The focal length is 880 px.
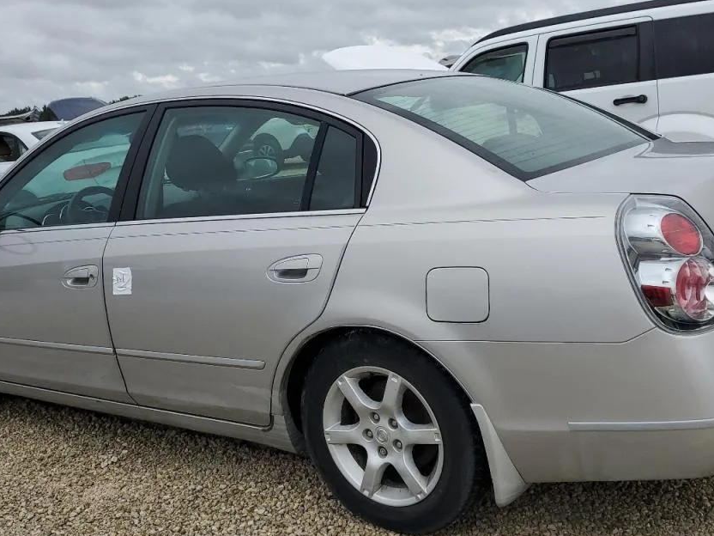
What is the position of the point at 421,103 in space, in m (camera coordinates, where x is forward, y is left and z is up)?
(3.00, -0.22, 0.56)

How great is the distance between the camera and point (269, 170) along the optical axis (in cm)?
306

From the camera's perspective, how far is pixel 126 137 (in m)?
3.52

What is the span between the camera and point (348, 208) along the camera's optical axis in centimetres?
277

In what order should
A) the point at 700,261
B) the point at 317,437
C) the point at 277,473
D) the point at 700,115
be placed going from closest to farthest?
the point at 700,261
the point at 317,437
the point at 277,473
the point at 700,115

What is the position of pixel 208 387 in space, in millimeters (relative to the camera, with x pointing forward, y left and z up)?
(3123, 528, -428)

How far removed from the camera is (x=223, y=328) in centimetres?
297

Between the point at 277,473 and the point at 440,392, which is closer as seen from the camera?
the point at 440,392

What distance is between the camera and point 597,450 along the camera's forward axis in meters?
2.36

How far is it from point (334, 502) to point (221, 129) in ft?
4.65

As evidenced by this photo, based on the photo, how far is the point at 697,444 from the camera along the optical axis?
2.24 meters

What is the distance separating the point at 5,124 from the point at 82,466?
326 inches

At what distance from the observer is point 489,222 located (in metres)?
2.44

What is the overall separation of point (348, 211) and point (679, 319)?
1.05 meters

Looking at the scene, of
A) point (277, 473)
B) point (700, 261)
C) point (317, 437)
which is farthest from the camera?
point (277, 473)

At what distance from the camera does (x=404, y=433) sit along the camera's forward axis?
105 inches

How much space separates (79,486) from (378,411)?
1.47 metres

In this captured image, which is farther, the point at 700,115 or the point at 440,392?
the point at 700,115

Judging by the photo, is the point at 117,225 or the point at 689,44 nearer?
the point at 117,225

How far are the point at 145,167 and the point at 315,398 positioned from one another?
119 cm

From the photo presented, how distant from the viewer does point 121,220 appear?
337cm

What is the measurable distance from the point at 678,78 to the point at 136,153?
450cm

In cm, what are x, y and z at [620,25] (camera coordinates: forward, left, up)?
(677, -201, 185)
